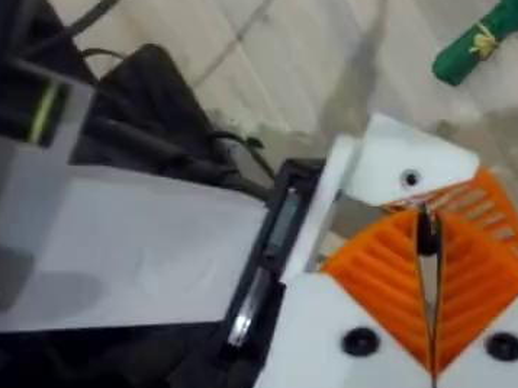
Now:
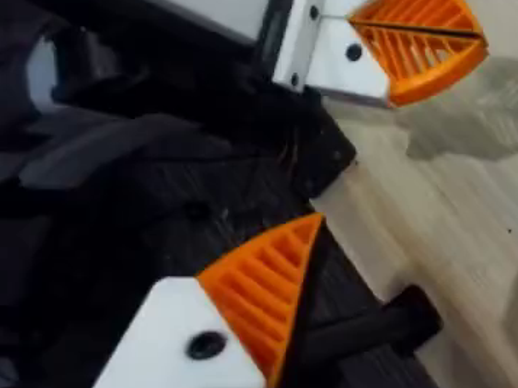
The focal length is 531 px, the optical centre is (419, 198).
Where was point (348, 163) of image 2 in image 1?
hidden
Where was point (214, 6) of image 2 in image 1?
[175, 305]
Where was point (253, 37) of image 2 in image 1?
[219, 317]
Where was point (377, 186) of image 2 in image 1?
hidden
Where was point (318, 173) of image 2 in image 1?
hidden
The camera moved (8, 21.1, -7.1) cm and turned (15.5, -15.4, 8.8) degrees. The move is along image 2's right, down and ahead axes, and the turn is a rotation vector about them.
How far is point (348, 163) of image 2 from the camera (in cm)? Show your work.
Match in image 1: hidden, so can't triangulate
Estimated depth ~ 49.9 cm
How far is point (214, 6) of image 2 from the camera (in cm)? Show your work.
Match in image 1: (175, 305)
Lens distortion: small
Without the rotation = (175, 305) rotated by (-15.5, 15.4, -8.8) degrees = (347, 479)
Parallax in y = 479 - 6 = 473 px
Pixels from centre = 479 - 198 = 281 px
Depth = (focal length * move down - pixels from centre * move ahead) / parallax = (531 * 21.1 - 281 * (-7.1)) / 473 = (11204.1 - (-1995.1)) / 473 = 13199.2 / 473 = 27.9 cm
